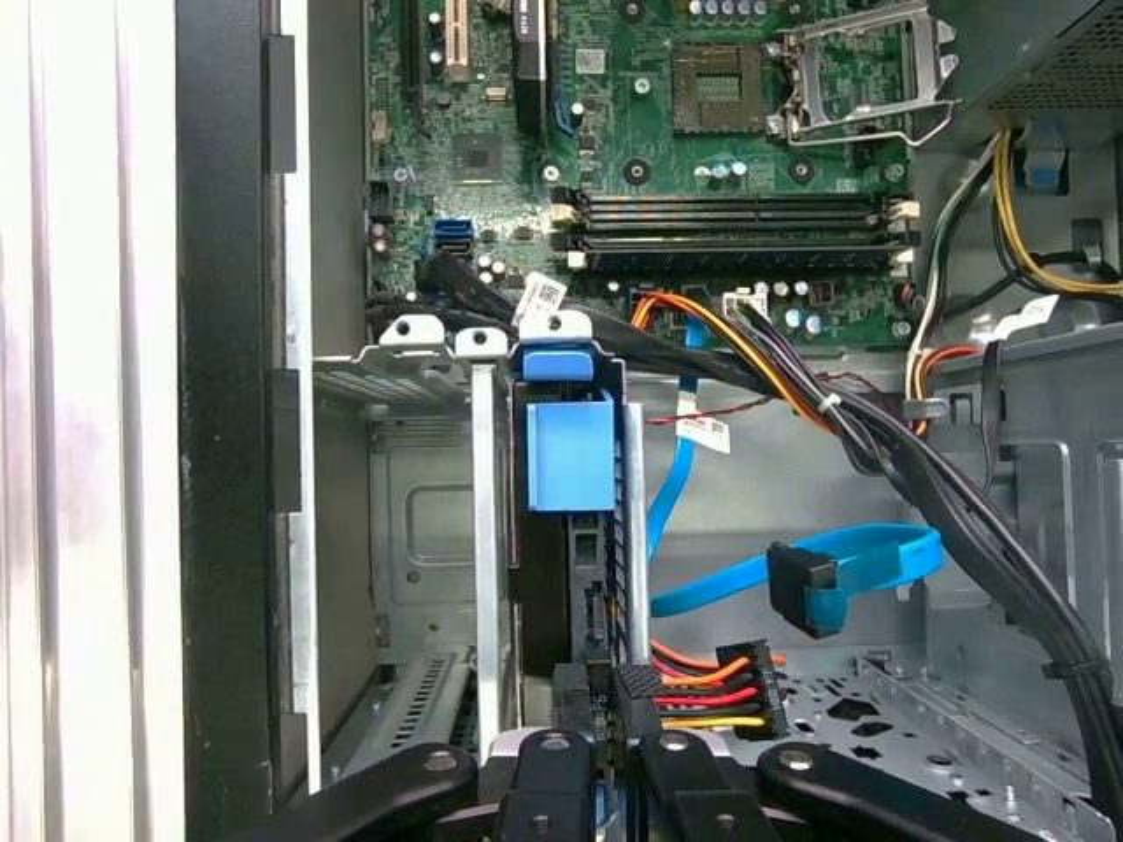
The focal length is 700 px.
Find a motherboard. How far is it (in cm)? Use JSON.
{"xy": [593, 144], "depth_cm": 31.0}
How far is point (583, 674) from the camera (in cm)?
15.6
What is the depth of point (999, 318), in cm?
32.5
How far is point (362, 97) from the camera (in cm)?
30.5
